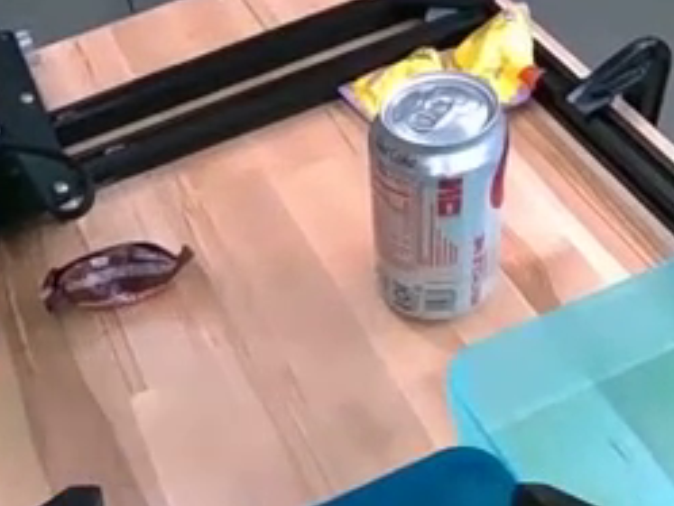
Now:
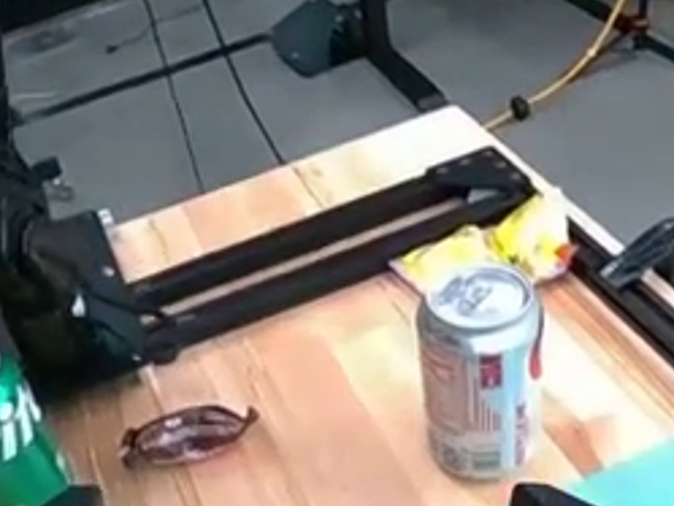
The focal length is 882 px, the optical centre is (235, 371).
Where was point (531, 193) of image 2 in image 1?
[494, 11]
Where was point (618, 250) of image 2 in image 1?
[586, 73]
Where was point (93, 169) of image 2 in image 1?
[19, 6]
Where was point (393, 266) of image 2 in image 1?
[343, 93]
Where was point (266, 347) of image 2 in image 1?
[202, 181]
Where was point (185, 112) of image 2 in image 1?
out of view
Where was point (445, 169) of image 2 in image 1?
out of view
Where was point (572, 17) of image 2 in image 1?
out of view
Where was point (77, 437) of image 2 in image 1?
out of view
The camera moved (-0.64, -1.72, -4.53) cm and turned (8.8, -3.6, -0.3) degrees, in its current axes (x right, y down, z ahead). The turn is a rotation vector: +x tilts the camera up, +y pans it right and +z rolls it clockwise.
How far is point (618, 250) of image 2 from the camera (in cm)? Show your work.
Same point in image 1: (586, 73)
Lens distortion: small
Without the rotation = (586, 73) rotated by (-8.8, 3.6, 0.3) degrees = (638, 214)
Shift in y = 214 - 250 = -36 px
Pixels from centre = 214 - 371 = -157 px
Depth = (focal length * move down - pixels from centre * move ahead) / shift = (882 * (-1.72) - (-157) * (-4.53)) / (-36) = (-1517.04 - 711.21) / (-36) = -2228.25 / (-36) = 61.9 cm
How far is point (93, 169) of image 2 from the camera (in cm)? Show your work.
Same point in image 1: (19, 6)
Lens distortion: small
Without the rotation = (19, 6) rotated by (-8.8, 3.6, 0.3) degrees = (87, 159)
Shift in y = 159 - 169 = -10 px
Pixels from centre = 159 - 371 = -212 px
Depth = (focal length * move down - pixels from centre * move ahead) / shift = (882 * (-1.72) - (-212) * (-4.53)) / (-10) = (-1517.04 - 960.36) / (-10) = -2477.4 / (-10) = 247.7 cm
